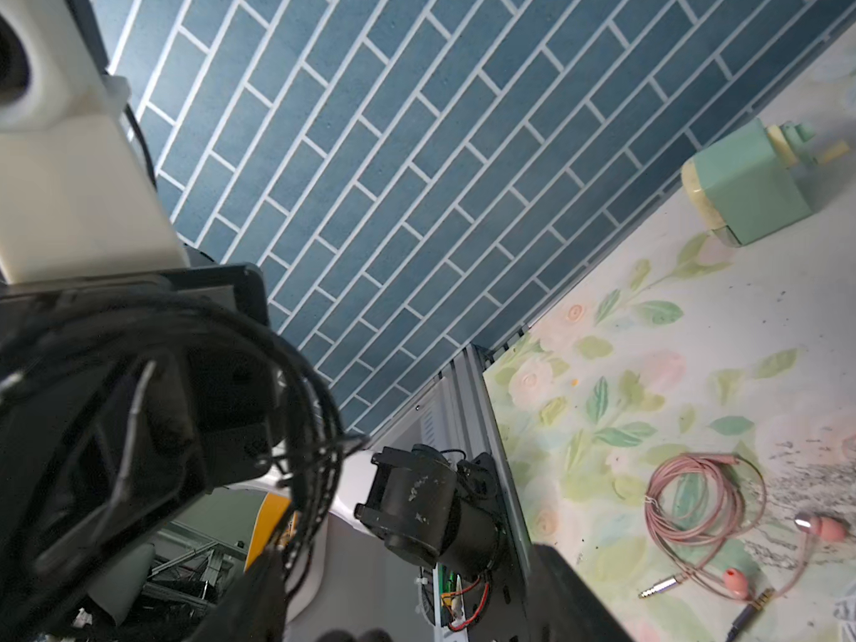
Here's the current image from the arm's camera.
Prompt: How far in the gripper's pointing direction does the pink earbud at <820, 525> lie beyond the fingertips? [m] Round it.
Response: 0.12 meters

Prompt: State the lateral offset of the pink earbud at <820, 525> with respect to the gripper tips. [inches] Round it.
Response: 10 inches to the right

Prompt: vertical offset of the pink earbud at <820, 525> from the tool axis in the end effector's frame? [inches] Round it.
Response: 5 inches down

